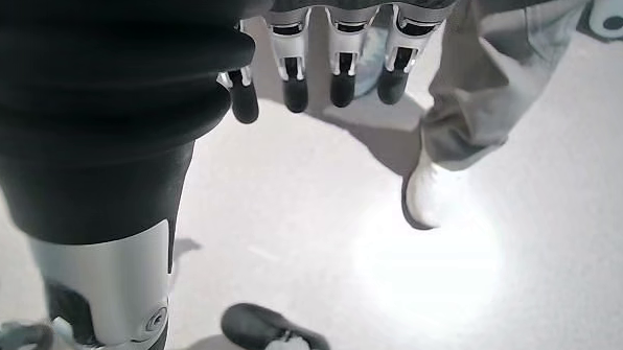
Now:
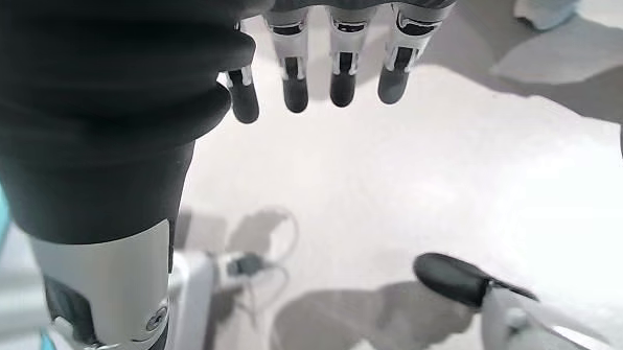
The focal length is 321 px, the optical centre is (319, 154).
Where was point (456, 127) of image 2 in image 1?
[275, 176]
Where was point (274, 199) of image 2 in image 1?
hidden
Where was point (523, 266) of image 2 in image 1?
[320, 311]
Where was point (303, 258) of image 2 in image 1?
hidden
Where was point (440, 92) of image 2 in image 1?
[265, 141]
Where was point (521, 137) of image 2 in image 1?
[327, 188]
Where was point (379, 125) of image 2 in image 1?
[204, 169]
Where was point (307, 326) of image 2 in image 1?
out of view
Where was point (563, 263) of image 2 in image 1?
[352, 306]
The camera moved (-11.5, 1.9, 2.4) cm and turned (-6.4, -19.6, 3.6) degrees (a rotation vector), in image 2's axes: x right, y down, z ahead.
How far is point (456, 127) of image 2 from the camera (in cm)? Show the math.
In image 1: (275, 176)
Lens distortion: small
Without the rotation = (275, 176) rotated by (6.4, 19.6, -3.6) degrees = (386, 139)
Shift in x = 386 - 456 = -70 px
Pixels from centre = 386 - 319 = 67 px
Depth = (focal length · move right - pixels from centre · move ahead) / shift = (321 · (-11.5) - 67 · 2.4) / (-70) = (-3691.5 - 160.8) / (-70) = -3852.3 / (-70) = 55.0 cm
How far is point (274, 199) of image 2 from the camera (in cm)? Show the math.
In image 1: hidden, so can't triangulate
Depth ≈ 65.7 cm
